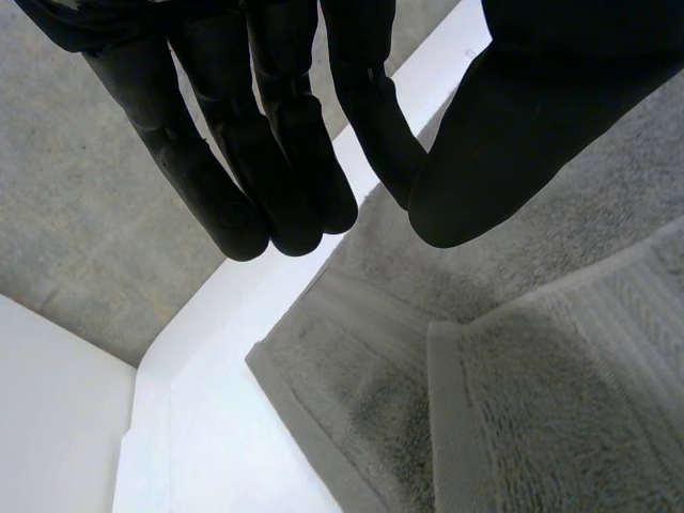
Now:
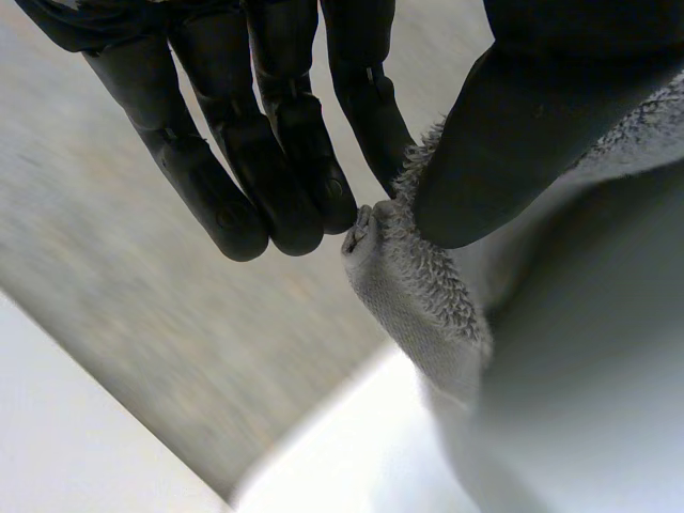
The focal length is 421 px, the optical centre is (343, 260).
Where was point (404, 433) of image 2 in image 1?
[277, 271]
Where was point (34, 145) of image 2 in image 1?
out of view
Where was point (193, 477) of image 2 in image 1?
[94, 350]
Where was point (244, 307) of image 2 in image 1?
[112, 179]
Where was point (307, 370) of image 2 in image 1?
[193, 238]
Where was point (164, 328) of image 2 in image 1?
[25, 208]
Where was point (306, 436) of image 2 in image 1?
[200, 298]
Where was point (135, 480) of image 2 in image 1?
[24, 354]
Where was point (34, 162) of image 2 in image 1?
out of view
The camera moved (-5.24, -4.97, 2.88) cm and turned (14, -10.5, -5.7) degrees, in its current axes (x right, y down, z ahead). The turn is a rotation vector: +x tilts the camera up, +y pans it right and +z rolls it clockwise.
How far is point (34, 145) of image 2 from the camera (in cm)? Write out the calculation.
Same point in image 1: out of view, so can't triangulate
Estimated depth: about 45.8 cm
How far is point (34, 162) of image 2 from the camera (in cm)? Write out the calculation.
Same point in image 1: out of view, so can't triangulate
Estimated depth: about 46.0 cm
